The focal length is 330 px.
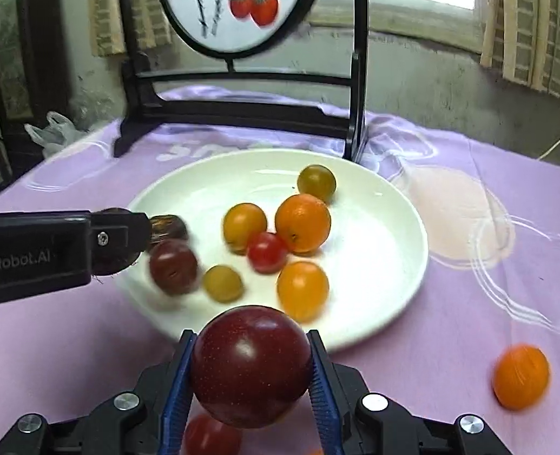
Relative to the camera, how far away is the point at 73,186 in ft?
1.25

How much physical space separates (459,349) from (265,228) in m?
0.18

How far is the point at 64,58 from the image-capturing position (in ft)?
3.86

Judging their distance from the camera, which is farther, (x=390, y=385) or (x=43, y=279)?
(x=390, y=385)

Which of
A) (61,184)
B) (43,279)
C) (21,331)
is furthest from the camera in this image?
(61,184)

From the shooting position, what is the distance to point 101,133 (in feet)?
1.67

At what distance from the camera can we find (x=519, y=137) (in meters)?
0.81

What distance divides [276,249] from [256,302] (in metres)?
0.04

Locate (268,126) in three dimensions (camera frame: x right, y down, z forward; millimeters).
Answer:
(-14, -137, 438)

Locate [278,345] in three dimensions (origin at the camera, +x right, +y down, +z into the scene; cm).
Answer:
(0.0, 3.4, 9.1)

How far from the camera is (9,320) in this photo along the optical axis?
0.697 ft

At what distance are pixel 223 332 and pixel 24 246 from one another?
0.06 meters

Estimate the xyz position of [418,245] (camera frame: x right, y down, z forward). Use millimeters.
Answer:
(109, 12, 246)

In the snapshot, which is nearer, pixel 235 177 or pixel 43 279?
pixel 43 279

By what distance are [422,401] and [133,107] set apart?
0.53 m

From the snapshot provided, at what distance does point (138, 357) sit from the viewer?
0.651ft

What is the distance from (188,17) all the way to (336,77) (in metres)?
0.24

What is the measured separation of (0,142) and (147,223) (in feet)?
6.26

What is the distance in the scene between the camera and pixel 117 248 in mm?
134

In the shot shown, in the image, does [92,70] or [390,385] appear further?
[92,70]

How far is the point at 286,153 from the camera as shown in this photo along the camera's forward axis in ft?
1.20

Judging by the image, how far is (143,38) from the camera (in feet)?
3.12

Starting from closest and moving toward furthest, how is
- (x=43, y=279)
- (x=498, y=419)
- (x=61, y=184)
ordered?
(x=43, y=279), (x=498, y=419), (x=61, y=184)
